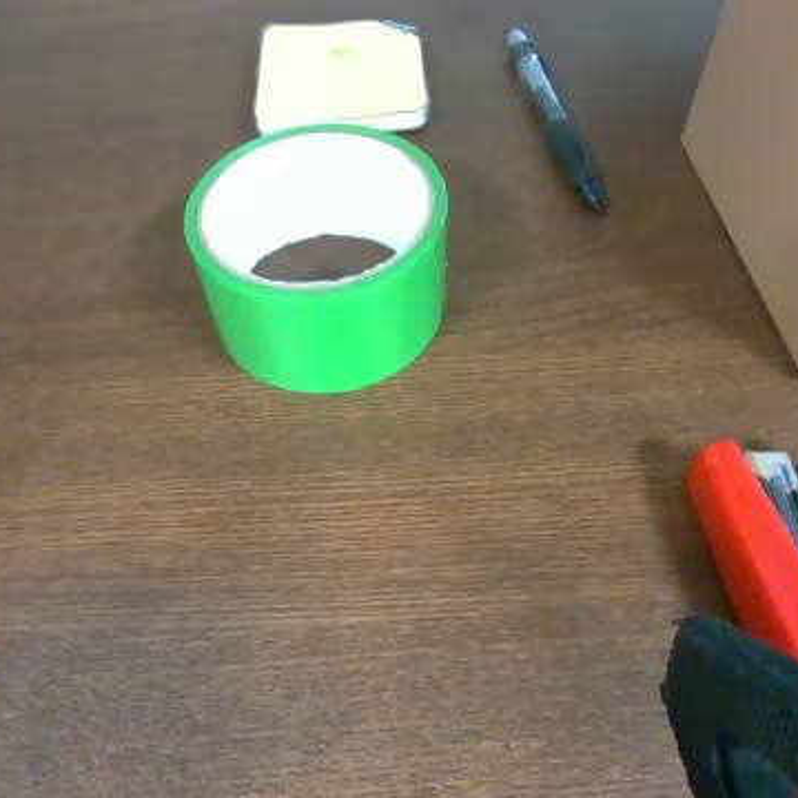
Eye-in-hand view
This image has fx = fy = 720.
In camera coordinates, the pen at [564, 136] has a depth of thirty-two centimetres.
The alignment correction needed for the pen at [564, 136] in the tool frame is ten centimetres to the right and four centimetres up.
